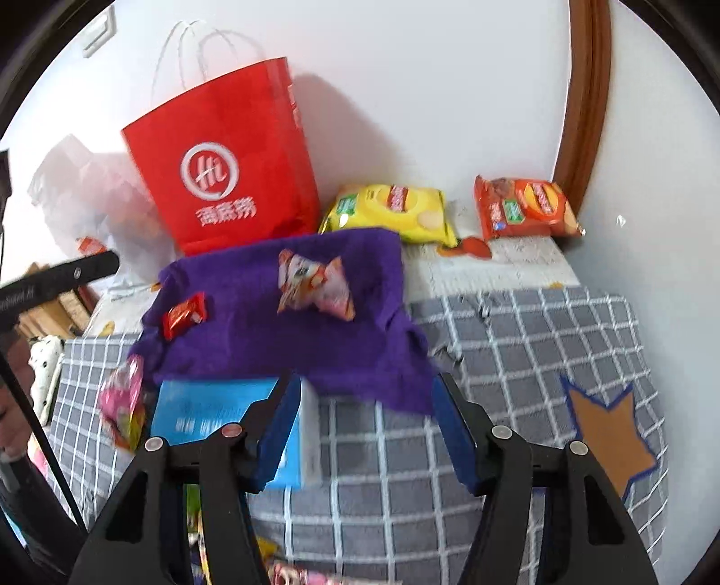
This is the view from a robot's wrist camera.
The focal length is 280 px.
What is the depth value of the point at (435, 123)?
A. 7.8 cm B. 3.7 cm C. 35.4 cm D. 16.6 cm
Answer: C
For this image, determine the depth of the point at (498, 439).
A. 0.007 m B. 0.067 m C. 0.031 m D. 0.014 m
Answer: B
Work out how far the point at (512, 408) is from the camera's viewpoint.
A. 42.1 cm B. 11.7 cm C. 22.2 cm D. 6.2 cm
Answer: C
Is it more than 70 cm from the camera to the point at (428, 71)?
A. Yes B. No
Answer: B
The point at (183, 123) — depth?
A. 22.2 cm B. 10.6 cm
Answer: A
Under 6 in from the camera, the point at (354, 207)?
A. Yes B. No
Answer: B
